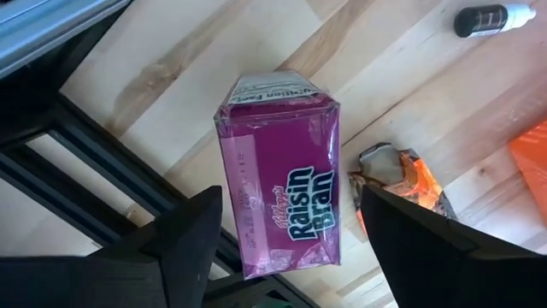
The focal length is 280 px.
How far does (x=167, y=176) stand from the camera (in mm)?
232

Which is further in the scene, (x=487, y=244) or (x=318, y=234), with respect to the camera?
(x=318, y=234)

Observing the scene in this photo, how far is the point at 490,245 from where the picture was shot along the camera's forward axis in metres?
0.062

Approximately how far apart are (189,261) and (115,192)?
0.193 metres

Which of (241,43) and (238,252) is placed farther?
(238,252)

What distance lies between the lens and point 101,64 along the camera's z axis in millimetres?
198

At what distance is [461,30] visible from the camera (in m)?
0.191

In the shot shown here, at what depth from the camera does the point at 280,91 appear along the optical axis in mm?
113

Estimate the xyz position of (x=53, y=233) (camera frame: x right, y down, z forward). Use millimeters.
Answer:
(-193, 71, 243)

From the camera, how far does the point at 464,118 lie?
0.224 meters

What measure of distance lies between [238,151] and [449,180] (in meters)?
0.229

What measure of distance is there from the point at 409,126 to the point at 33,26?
253 millimetres

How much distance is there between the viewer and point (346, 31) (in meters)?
0.196

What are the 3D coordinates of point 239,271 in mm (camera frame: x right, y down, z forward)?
(-29, 107, 250)

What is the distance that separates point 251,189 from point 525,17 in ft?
0.726

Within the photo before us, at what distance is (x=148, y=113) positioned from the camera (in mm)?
212

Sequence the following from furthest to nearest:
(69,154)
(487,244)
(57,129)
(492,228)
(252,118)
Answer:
(492,228) > (69,154) > (57,129) > (252,118) > (487,244)

